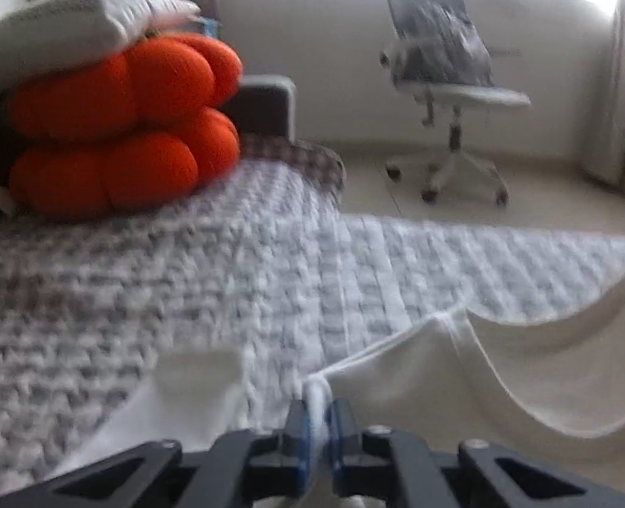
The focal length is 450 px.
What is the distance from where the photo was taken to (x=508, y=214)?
1.71 m

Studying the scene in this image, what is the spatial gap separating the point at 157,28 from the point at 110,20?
19.0 centimetres

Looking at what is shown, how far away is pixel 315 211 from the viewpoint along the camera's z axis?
0.72 m

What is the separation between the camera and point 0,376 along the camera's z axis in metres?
0.29

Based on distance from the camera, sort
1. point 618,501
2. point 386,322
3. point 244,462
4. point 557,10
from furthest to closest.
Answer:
point 557,10 > point 386,322 > point 244,462 > point 618,501

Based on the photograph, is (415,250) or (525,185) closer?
(415,250)

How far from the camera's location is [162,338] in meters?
0.34

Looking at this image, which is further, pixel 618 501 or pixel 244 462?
pixel 244 462

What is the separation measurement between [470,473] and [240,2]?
2.41 metres

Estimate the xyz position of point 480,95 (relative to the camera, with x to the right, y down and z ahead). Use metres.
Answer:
(0.633, -0.617, 1.577)

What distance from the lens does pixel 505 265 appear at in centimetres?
41.9

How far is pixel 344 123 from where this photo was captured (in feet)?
7.69

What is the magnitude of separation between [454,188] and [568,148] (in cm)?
105.1

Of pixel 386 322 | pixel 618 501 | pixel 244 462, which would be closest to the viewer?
pixel 618 501

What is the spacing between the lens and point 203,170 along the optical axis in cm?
63.1

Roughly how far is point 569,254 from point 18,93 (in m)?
0.75

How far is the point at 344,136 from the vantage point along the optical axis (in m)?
2.38

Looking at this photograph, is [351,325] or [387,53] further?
[387,53]

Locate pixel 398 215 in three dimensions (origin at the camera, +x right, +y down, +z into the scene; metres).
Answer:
(0.315, -0.145, 1.656)

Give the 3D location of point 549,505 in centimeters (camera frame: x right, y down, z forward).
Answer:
(4.0, 4.1, 6.0)

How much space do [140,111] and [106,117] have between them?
4.7 centimetres

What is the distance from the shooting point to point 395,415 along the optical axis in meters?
0.16

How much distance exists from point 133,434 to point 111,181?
1.306 feet
